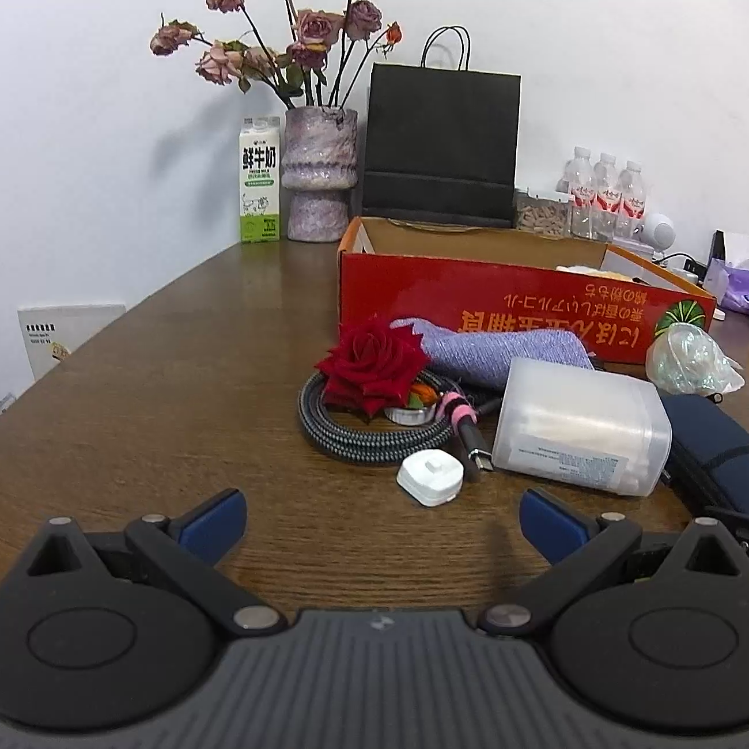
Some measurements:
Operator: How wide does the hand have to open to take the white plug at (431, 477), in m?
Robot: I'd estimate 0.029 metres.
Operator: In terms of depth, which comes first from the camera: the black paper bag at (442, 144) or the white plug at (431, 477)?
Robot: The white plug is nearer.
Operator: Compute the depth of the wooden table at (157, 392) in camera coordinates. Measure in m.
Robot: The wooden table at (157, 392) sits about 0.255 metres away.
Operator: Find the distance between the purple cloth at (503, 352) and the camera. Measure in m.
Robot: The depth is 0.239 metres.
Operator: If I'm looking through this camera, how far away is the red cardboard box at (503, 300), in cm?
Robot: 29.9 centimetres.
